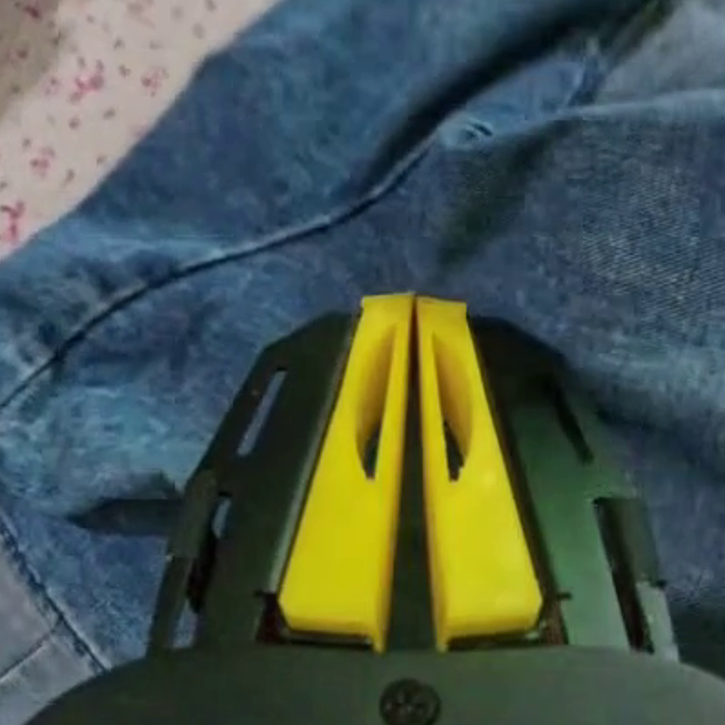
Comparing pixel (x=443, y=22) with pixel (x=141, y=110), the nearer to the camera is pixel (x=443, y=22).
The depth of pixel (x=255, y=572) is 7.0 centimetres.
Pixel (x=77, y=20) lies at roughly 26.2 centimetres from the camera.
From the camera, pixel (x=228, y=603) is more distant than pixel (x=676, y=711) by 2.3 centimetres.
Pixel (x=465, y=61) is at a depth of 18.2 centimetres.
